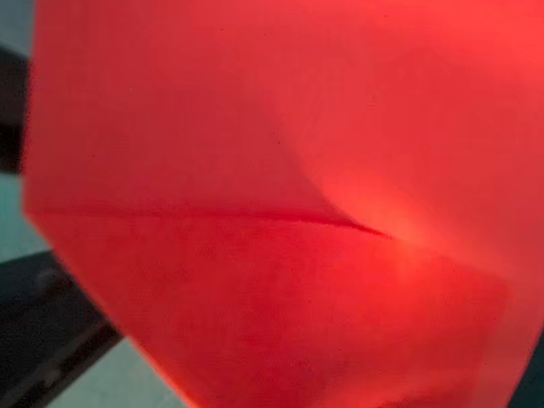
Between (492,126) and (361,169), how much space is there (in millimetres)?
23

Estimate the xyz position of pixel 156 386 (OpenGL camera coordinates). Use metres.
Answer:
(-0.032, -0.047, -0.125)

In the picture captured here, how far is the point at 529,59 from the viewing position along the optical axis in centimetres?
7.1

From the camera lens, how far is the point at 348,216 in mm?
88

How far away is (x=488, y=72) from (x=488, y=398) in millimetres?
57

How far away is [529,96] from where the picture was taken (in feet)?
0.237

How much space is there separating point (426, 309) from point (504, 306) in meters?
0.014

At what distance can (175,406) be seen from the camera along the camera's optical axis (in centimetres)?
12.4

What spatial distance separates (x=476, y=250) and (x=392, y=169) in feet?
0.067

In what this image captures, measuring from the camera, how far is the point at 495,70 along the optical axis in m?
0.073

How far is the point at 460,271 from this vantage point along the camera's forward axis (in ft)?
0.271

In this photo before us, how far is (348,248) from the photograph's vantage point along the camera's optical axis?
8.9cm

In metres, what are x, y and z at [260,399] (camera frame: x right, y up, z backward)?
(-0.002, -0.037, -0.092)

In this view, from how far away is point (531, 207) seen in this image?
0.249 feet

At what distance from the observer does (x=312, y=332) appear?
9.1cm

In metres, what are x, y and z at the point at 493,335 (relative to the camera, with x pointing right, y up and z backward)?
(0.041, -0.023, -0.083)
